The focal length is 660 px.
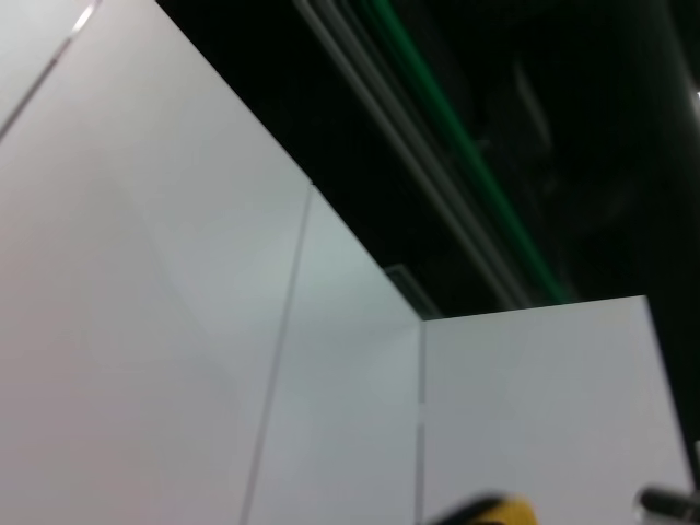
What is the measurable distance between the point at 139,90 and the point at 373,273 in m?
0.502

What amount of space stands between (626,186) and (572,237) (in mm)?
329

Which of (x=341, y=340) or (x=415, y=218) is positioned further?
(x=415, y=218)

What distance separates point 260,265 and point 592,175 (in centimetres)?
216.6

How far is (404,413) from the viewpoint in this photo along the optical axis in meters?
1.040

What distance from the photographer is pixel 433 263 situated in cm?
272.0

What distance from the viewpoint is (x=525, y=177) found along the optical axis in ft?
8.385

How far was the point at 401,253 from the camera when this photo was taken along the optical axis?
270.8cm

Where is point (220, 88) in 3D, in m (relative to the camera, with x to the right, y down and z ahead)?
(-0.159, -0.230, 0.861)

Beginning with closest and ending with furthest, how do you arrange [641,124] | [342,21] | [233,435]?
[233,435]
[342,21]
[641,124]

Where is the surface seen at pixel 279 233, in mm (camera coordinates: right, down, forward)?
(-85, -43, 874)

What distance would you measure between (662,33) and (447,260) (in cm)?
108.5

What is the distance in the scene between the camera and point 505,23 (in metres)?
2.257

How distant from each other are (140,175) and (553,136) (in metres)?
2.154

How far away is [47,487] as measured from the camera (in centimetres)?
49.8

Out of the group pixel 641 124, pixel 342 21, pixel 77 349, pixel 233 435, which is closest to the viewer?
pixel 77 349

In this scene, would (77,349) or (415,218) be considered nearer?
(77,349)

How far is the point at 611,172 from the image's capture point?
263.1cm

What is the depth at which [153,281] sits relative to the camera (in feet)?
2.130

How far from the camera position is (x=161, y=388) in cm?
61.8

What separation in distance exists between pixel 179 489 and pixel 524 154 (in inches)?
87.61

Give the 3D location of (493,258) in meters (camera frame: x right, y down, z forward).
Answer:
(0.567, -0.029, 2.520)

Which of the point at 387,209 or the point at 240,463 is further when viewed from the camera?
the point at 387,209
